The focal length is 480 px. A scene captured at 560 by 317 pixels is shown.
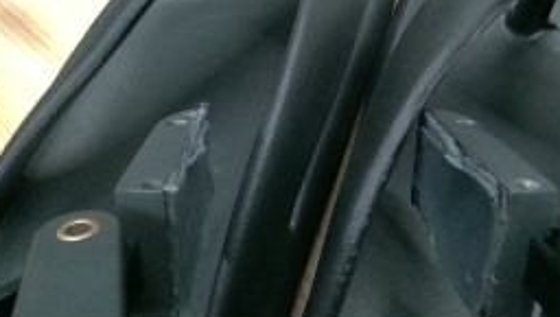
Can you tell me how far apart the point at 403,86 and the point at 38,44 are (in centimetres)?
19.0

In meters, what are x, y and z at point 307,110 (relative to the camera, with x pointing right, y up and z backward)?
(0.006, 0.010, -0.099)

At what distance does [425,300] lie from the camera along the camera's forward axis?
11.3 centimetres

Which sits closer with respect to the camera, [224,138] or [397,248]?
[397,248]

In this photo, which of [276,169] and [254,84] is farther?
[254,84]

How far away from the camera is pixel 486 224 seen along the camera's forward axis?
7.5cm

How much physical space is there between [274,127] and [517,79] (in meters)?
0.097

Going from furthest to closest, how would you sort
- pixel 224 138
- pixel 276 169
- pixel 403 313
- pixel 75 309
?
pixel 224 138, pixel 403 313, pixel 276 169, pixel 75 309

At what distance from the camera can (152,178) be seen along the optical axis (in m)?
0.073

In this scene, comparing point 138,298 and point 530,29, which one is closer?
point 138,298

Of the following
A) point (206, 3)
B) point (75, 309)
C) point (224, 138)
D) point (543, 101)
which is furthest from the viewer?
point (206, 3)

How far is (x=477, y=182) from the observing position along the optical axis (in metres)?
0.077

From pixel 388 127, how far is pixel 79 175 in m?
0.115

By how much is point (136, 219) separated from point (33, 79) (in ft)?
0.558

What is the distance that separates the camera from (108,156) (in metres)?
0.165

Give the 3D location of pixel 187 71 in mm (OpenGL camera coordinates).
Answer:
(-35, 33, -176)

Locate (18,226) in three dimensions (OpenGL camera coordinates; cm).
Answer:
(-8.2, -2.1, -15.0)

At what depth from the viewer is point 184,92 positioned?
0.562 feet

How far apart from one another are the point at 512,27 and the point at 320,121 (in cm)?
10.1

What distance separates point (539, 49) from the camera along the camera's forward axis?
158 mm

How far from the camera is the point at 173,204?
71 mm

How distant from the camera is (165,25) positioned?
0.617 ft

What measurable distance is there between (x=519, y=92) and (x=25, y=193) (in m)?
0.164
